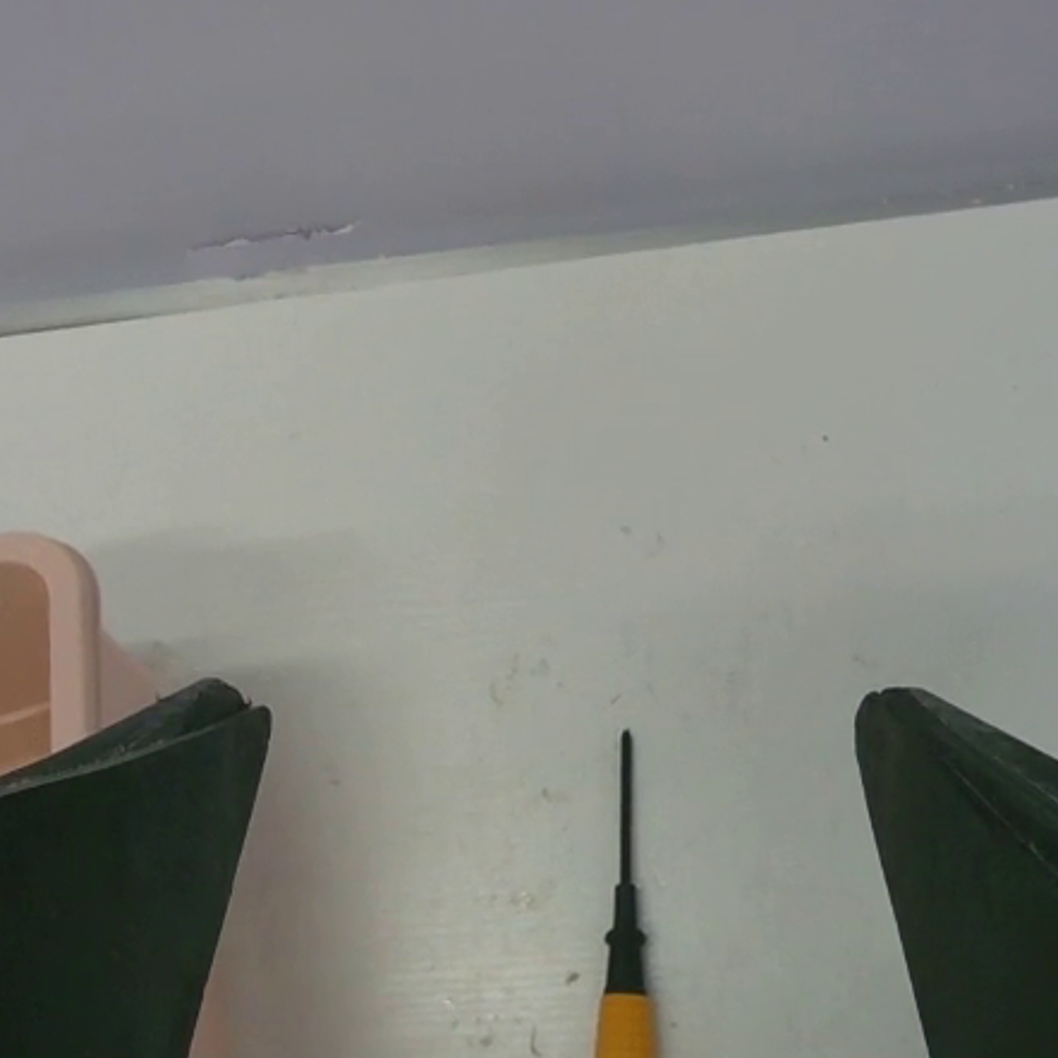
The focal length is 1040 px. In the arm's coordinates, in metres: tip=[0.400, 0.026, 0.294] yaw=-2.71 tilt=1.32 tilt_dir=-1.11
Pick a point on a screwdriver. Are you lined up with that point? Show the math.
Screwdriver: at (623, 1006)
Going straight down, the gripper lands at: (662, 935)
Gap right in the picture ≈ -0.014 m
Gap up in the picture ≈ -0.026 m
Picture right, in the arm's axes = (cos(yaw), sin(yaw)) = (cos(-2.71), sin(-2.71)) = (-0.908, -0.418)
Picture up, in the arm's axes = (-sin(yaw), cos(yaw)) = (0.418, -0.908)
Move = gap right × picture right + gap up × picture up = -0.014 × (-0.908, -0.418) + (-0.026) × (0.418, -0.908) = (0.002, 0.029) m
New position = tip + move = (0.400, 0.026) + (0.002, 0.029) = (0.402, 0.055) m
Length of the move = √(0.002² + 0.029²) = 0.029 m
Lined up (within 0.02 m)? 0.029 ≥ 0.02, so no
